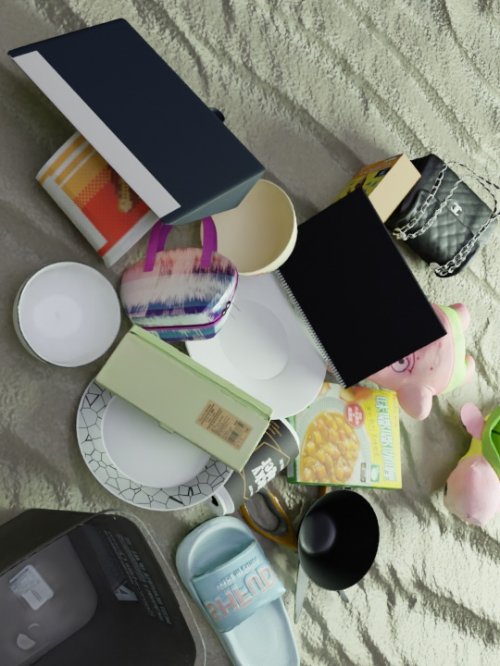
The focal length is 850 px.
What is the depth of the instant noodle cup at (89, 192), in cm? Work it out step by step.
Edge pixels: (52, 155), (135, 244)
Real size: about 13.3 cm
Size in the image = sqrt((135 - 52)^2 + (244 - 155)^2) = 122 px
Distance = focal length * real size / size in the image = 850 * 13.3 / 122 = 92.7 cm
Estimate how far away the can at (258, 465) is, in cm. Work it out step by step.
Edge pixels: (292, 425), (220, 515)
Real size: about 13.8 cm
Size in the image = sqrt((292 - 220)^2 + (515 - 425)^2) = 115 px
Distance = focal length * real size / size in the image = 850 * 13.8 / 115 = 102.0 cm
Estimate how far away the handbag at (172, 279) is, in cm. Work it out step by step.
Edge pixels: (205, 217), (205, 339)
Real size: about 14.0 cm
Size in the image = 339 - 217 = 122 px
Distance = focal length * real size / size in the image = 850 * 14.0 / 122 = 97.5 cm
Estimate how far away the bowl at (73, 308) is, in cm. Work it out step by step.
Edge pixels: (13, 314), (121, 314)
Real size: about 11.7 cm
Size in the image = 121 - 13 = 108 px
Distance = focal length * real size / size in the image = 850 * 11.7 / 108 = 92.1 cm
